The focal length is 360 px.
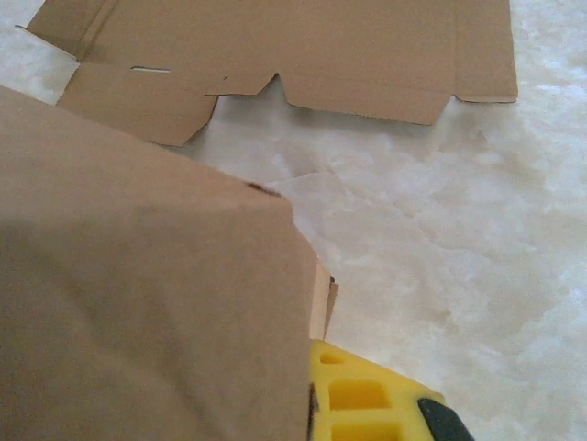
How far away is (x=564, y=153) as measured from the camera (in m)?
0.27

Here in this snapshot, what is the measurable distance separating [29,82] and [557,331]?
482 mm

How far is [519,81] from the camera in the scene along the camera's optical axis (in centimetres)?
30.6

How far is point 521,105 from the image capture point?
0.29 metres

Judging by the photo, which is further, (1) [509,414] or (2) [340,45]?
(2) [340,45]

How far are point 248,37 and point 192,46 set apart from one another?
0.182 feet

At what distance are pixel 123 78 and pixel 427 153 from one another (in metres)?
0.28

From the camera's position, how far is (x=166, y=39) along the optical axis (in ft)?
1.17

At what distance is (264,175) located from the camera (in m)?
0.28

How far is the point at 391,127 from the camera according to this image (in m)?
0.29

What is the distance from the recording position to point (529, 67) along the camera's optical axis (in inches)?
12.27

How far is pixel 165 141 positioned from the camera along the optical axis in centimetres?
27.7

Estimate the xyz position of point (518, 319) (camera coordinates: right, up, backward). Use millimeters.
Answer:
(141, -59, -224)

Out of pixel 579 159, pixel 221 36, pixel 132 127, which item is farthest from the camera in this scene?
pixel 221 36

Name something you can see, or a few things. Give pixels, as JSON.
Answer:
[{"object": "raised panel", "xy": [138, 304]}]

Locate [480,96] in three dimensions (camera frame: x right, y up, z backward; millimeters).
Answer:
(154, 105, -296)

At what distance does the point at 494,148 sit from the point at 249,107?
0.661 ft

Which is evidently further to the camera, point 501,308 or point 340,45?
point 340,45
